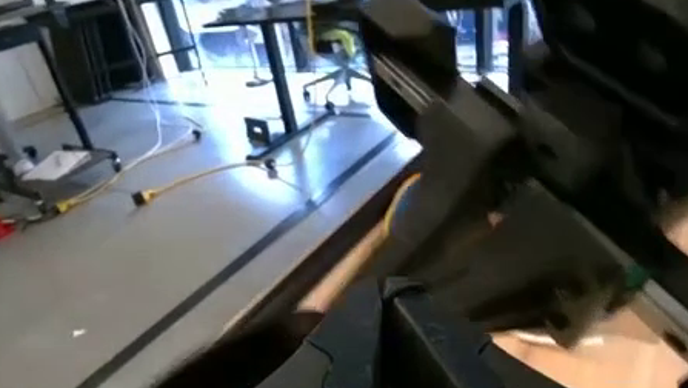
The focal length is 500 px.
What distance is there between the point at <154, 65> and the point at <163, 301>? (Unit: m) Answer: It's about 3.294 m.
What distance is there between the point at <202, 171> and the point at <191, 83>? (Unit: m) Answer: It's about 1.944 m.
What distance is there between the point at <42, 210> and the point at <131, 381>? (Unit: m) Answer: It's about 1.660 m.
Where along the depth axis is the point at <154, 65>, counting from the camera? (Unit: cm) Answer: It's roughly 455.1 cm from the lens.
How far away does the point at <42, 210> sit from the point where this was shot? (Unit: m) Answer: I'd say 2.716 m.
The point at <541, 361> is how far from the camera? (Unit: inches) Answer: Close to 14.0 in.
